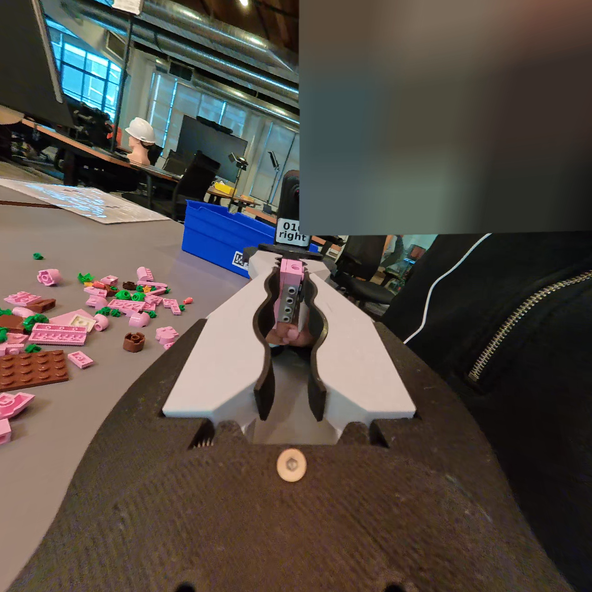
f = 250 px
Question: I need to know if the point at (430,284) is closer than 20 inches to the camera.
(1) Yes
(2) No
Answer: 1

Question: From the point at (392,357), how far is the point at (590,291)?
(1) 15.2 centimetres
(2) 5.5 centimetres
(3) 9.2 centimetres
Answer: 1

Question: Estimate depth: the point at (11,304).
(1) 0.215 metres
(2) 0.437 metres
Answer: 1

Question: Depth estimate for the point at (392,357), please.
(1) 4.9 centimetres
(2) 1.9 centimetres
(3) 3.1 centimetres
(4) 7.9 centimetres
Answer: 4

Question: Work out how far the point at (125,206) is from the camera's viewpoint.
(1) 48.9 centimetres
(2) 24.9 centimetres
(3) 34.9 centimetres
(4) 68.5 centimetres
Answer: 4

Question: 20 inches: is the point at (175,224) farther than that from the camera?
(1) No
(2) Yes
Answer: 2

